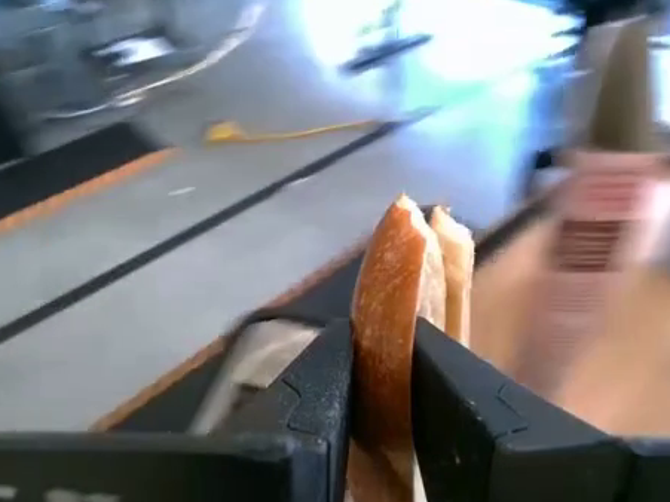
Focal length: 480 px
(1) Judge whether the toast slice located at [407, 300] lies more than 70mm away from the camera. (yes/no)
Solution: yes
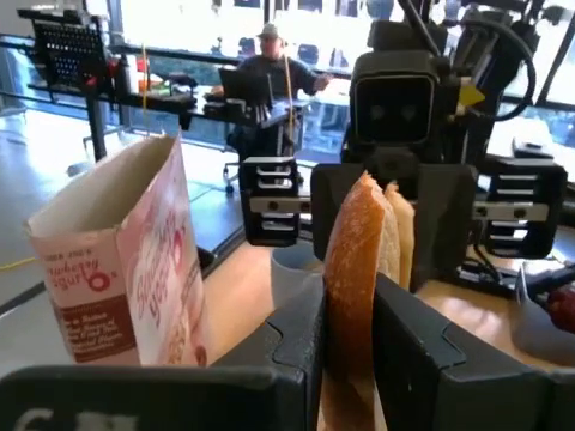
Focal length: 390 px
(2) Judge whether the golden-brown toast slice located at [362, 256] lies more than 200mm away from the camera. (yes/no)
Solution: no
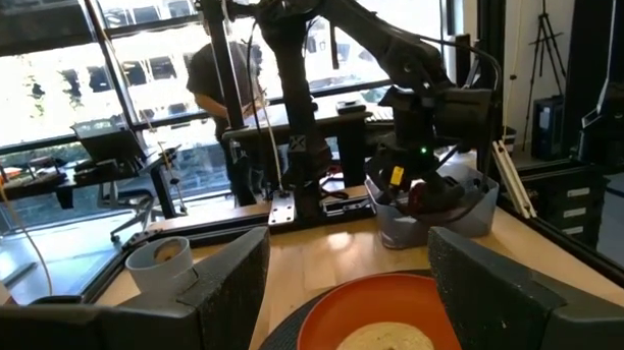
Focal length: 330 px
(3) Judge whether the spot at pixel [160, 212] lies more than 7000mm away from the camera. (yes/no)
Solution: no
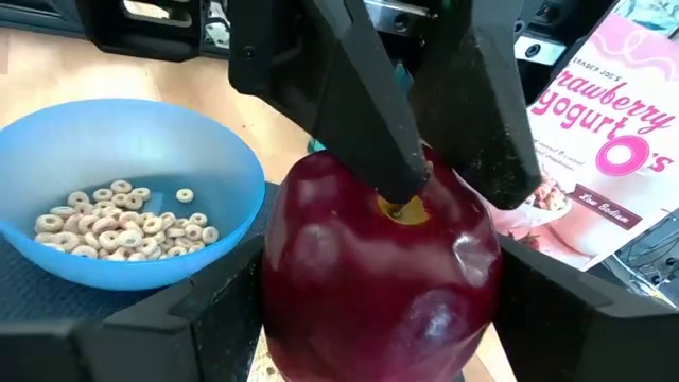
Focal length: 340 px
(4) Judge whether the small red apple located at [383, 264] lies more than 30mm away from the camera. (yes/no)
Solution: yes
